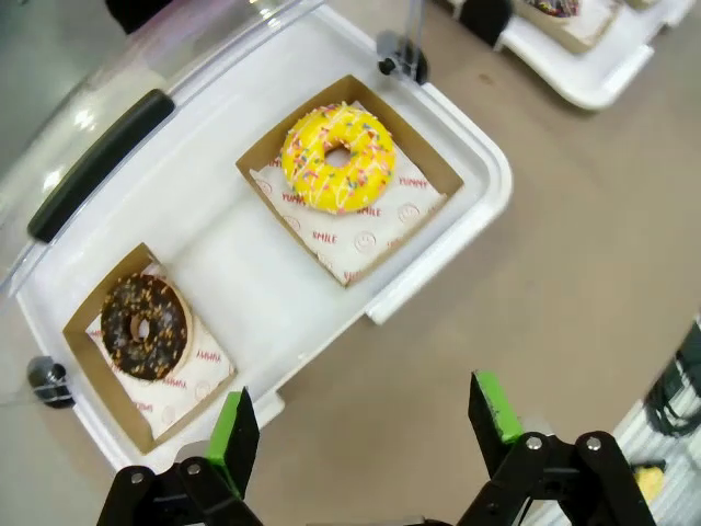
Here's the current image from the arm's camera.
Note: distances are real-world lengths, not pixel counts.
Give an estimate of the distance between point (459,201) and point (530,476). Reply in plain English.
Estimated: 27.6 cm.
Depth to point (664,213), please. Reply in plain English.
It's about 33.2 cm away.
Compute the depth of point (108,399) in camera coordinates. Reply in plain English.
The depth is 30.0 cm.
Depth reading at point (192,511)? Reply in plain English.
8.8 cm, roughly.
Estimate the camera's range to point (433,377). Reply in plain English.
The camera is 32.4 cm from point (433,377).
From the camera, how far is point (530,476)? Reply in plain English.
Around 7.8 cm.
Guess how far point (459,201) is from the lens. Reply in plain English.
It's roughly 32.8 cm from the lens.
